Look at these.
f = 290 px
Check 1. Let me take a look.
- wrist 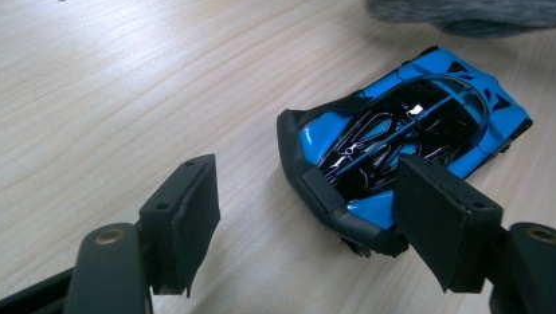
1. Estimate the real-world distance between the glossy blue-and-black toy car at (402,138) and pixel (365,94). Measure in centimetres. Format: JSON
{"value_cm": 2.8}
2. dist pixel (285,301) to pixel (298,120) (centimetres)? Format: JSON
{"value_cm": 7.5}
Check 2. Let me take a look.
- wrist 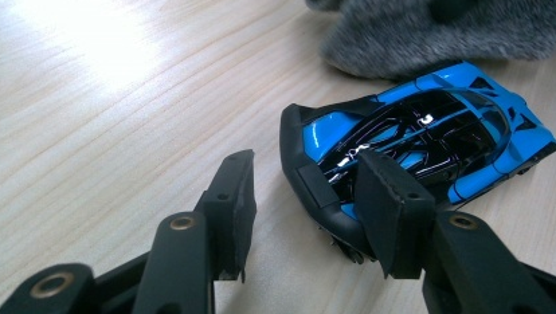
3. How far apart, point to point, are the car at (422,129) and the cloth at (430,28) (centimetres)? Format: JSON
{"value_cm": 8.6}
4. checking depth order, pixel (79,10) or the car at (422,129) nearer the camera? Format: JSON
{"value": "car at (422,129)"}
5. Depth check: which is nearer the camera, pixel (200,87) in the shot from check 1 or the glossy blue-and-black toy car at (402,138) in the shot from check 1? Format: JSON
{"value": "glossy blue-and-black toy car at (402,138) in the shot from check 1"}
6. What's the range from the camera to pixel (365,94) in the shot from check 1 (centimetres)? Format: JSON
{"value_cm": 13.9}
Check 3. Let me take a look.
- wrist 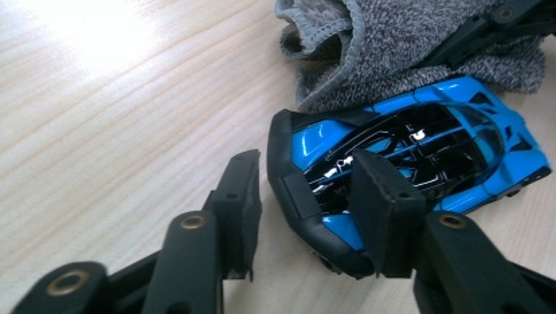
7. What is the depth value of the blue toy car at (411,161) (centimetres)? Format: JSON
{"value_cm": 10.8}
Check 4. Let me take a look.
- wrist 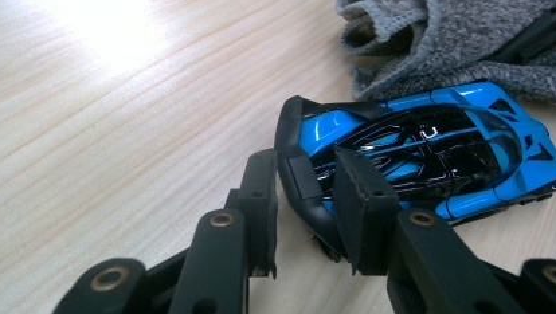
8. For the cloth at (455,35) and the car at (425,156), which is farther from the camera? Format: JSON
{"value": "cloth"}
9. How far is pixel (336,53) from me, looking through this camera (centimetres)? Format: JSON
{"value_cm": 19.1}
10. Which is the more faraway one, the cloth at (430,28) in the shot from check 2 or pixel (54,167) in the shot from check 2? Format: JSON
{"value": "cloth at (430,28) in the shot from check 2"}
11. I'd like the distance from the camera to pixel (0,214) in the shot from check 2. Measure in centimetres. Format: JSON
{"value_cm": 11.9}
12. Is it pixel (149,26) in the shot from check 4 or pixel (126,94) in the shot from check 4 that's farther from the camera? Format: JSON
{"value": "pixel (149,26) in the shot from check 4"}
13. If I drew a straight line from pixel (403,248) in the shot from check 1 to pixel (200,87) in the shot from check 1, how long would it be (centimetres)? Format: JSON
{"value_cm": 12.9}
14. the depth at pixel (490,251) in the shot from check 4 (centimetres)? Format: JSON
{"value_cm": 13.6}
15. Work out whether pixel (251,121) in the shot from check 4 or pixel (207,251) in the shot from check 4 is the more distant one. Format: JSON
{"value": "pixel (251,121) in the shot from check 4"}
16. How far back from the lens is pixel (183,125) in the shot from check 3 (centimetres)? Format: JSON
{"value_cm": 14.8}
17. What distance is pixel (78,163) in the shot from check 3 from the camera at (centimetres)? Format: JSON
{"value_cm": 13.2}
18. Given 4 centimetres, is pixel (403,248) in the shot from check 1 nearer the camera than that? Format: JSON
{"value": false}
